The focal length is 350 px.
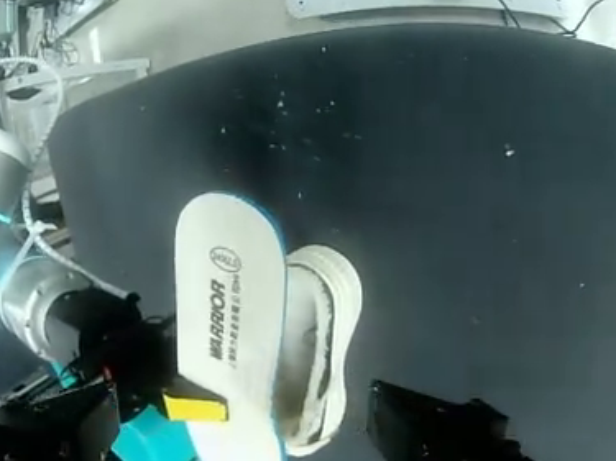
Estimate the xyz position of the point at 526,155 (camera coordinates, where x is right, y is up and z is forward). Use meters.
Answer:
(0.143, 0.052, 0.189)

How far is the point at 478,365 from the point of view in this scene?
0.251 m

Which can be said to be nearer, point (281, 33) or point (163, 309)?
point (163, 309)

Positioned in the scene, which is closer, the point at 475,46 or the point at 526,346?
the point at 475,46

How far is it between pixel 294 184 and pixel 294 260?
63 mm

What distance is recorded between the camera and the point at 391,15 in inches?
30.80

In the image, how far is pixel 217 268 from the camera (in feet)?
0.515

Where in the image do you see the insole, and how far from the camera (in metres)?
(225, 314), 0.164 metres

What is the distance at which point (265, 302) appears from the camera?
0.149m

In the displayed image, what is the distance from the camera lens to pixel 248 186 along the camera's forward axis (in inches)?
12.33

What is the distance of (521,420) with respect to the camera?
0.784ft

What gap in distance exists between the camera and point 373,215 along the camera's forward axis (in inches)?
10.33

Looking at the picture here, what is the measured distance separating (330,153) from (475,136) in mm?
110

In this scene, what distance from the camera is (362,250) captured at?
0.278 meters

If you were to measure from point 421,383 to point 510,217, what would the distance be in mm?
171

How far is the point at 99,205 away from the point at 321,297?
0.418 m

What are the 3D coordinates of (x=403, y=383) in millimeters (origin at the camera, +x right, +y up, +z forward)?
(96, -141, 299)
